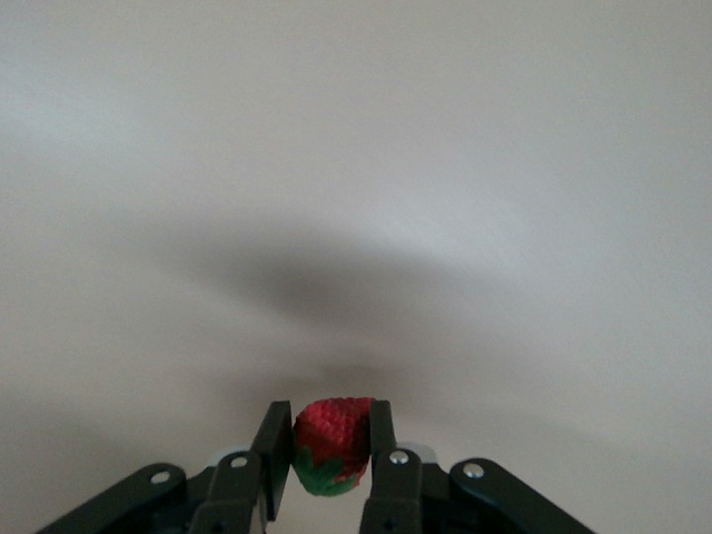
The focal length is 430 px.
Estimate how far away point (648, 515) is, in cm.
22.6
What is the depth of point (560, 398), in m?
0.225
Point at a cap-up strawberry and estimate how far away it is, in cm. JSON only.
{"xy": [332, 436], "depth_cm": 14.3}
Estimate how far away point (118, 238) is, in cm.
24.0
